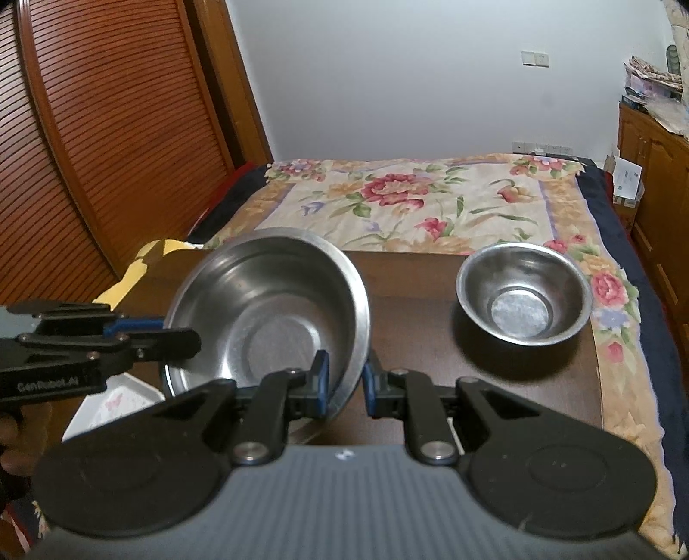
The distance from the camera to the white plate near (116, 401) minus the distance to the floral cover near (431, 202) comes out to -72.7 cm.
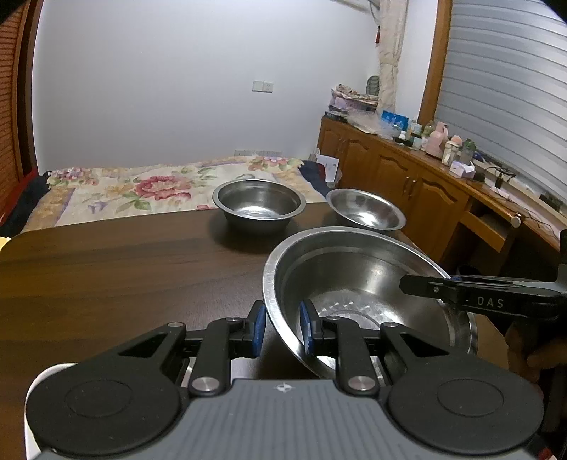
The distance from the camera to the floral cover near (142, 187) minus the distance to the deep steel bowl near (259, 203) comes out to 60.8 cm.
